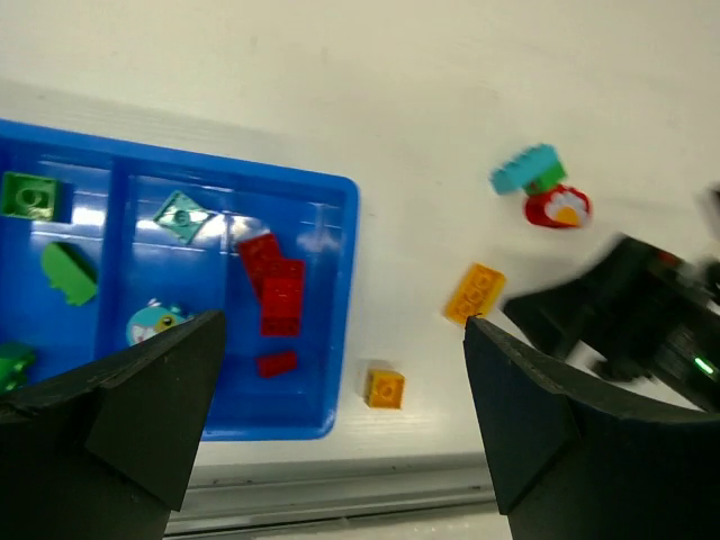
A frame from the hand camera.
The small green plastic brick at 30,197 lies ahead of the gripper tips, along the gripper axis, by 16 cm.
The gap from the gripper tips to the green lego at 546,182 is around 37 cm.
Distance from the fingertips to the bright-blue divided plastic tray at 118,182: 26 cm.
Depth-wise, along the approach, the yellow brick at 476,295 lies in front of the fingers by 18 cm.
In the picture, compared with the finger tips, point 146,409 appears lower.
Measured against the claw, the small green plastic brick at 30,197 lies left.
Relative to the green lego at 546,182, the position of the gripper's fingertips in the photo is lower.
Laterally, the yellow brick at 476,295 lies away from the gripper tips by 12 cm right.
